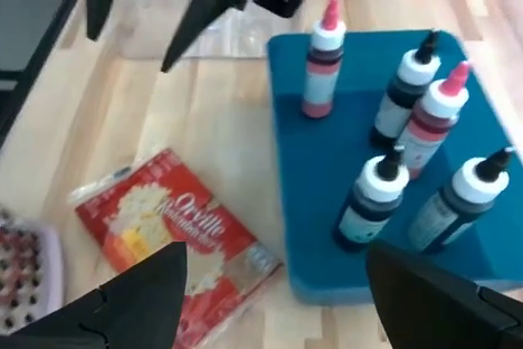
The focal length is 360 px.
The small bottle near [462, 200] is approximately 29 mm in width.
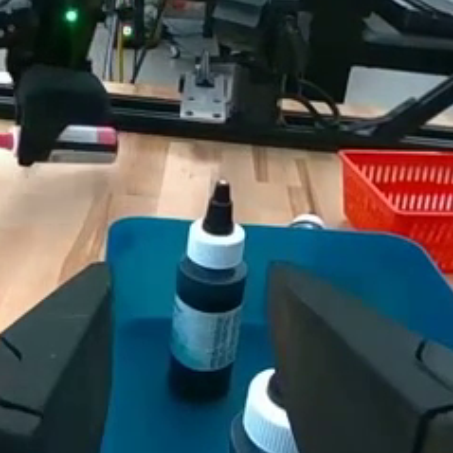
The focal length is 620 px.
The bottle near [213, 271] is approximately 33 mm in width.
